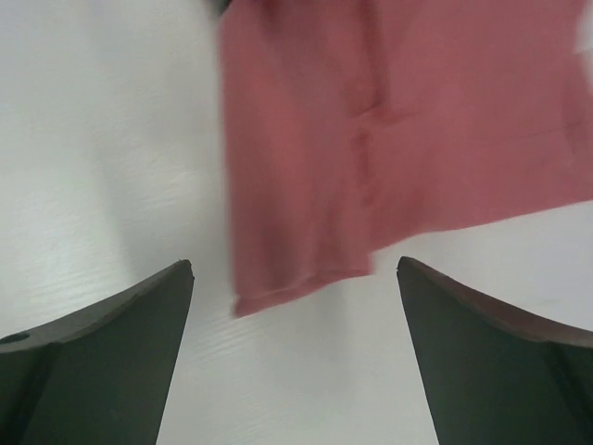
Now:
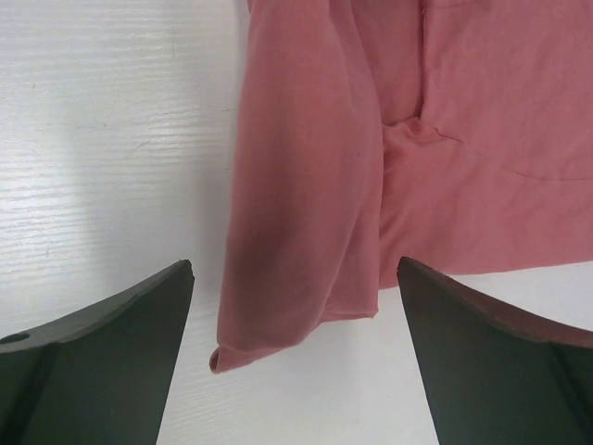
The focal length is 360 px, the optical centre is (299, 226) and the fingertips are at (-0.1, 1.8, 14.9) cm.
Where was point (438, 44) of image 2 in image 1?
[390, 41]
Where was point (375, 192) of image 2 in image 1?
[355, 172]
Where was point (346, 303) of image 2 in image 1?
[341, 262]
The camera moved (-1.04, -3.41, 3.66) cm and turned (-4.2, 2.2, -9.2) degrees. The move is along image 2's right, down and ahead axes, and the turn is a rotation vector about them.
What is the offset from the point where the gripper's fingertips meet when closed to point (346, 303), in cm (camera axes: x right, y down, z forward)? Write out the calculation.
In image 1: (341, 262)
Lens distortion: small
Without the rotation = (341, 262) rotated by (4.2, -2.2, 9.2) degrees = (323, 241)
Shift in y = 241 - 303 = -62 px
Pixels from centre = 241 - 226 = 15 px
Depth = (focal length · move down - pixels from centre · move ahead) / shift = (360 · (-3.41) - 15 · 3.66) / (-62) = (-1227.6 - 54.9) / (-62) = -1282.5 / (-62) = 20.7 cm
Right of the camera = (x - centre x) · depth / focal length = (346 - 299) · 20.7 / 360 = 2.7 cm
Down from the camera = (y - centre y) · depth / focal length = (303 - 226) · 20.7 / 360 = 4.4 cm
Offset = (right, down, depth) - fingertips = (2.7, 4.4, 20.7) - (-0.1, 1.8, 14.9) = (2.8, 2.6, 5.8) cm
If I closed now, would that point be between the fingertips? no
